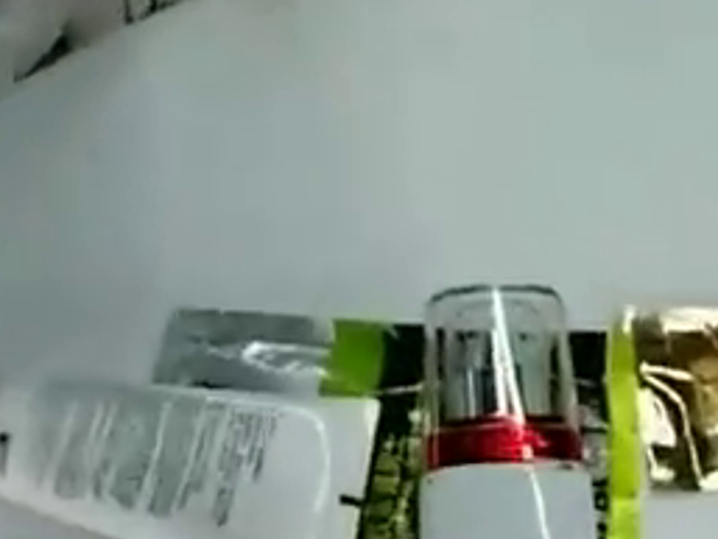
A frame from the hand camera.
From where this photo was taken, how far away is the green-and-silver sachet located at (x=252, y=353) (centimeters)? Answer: 19.8 centimetres
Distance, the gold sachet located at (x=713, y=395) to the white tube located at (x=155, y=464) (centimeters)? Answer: 17.1 centimetres
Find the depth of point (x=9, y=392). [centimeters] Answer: 17.6 centimetres
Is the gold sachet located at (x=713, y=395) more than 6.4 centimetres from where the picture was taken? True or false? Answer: true
